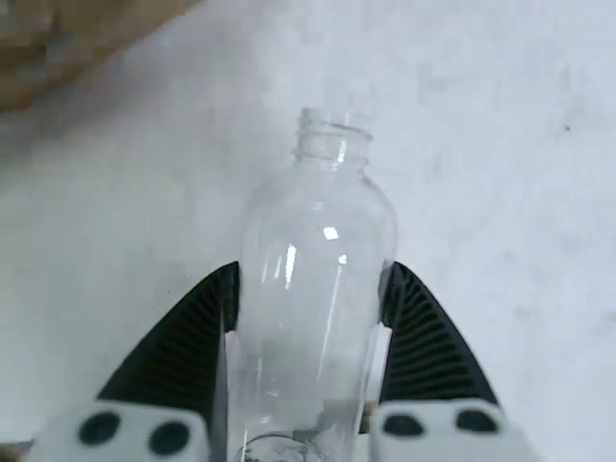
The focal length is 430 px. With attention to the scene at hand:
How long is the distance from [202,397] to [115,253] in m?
0.13

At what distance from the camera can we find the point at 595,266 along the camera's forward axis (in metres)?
0.18

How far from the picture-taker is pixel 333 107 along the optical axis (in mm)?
170

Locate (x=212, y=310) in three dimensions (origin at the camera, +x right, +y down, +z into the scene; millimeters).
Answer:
(-27, 20, 111)

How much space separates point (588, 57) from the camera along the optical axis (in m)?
0.16

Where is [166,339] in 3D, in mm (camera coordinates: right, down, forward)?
(-34, 24, 98)

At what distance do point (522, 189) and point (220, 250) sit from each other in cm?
12.9

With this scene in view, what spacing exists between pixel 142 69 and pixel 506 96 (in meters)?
0.14

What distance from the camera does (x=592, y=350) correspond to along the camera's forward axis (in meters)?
0.20

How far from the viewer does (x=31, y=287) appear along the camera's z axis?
0.681 feet

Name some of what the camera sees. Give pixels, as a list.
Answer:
- clear bottle [313,290]

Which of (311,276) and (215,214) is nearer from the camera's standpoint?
(311,276)

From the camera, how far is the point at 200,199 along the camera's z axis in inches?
7.32

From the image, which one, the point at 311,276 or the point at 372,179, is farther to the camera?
the point at 372,179

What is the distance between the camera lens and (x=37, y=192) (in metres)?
0.19

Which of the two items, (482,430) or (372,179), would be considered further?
(372,179)

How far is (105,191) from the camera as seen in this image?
18.8 centimetres
